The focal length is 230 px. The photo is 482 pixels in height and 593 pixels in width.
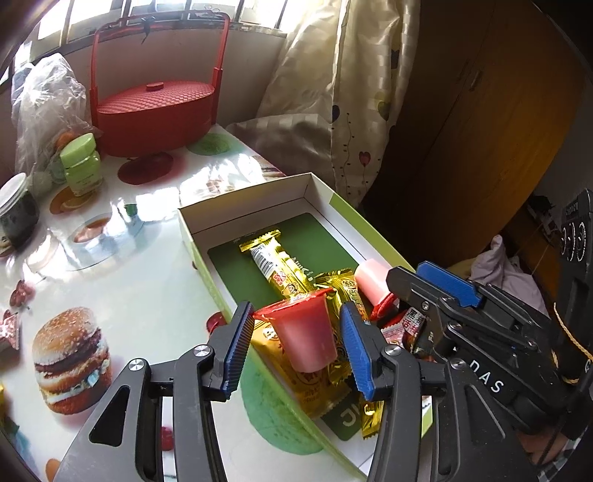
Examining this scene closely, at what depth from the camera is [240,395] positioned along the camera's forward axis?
0.124m

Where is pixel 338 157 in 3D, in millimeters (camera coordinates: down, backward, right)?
(-225, -519, 107)

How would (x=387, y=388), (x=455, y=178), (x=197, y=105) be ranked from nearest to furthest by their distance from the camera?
(x=387, y=388)
(x=197, y=105)
(x=455, y=178)

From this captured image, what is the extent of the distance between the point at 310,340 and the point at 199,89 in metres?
0.382

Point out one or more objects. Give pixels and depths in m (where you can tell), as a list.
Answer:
- tall handle (222, 49)
- plastic bag (45, 100)
- green jar (80, 163)
- pink jelly cup (304, 334): 0.109 m
- dark jar (15, 211)

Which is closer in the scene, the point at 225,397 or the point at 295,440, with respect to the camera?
the point at 225,397

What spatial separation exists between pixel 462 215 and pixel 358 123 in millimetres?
515

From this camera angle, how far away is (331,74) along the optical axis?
1.539 feet

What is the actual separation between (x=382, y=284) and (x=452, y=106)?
2.421 ft

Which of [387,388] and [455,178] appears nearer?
[387,388]

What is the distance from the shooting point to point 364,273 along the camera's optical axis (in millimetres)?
181

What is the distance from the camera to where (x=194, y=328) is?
0.144 metres

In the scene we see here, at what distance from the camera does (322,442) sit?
99 millimetres

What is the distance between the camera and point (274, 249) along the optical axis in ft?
0.594

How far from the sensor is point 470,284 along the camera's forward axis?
0.129 m

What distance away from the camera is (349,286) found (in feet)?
0.561

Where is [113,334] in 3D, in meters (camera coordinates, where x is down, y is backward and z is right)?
(0.063, -0.118, -0.133)

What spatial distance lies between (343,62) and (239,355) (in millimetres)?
587
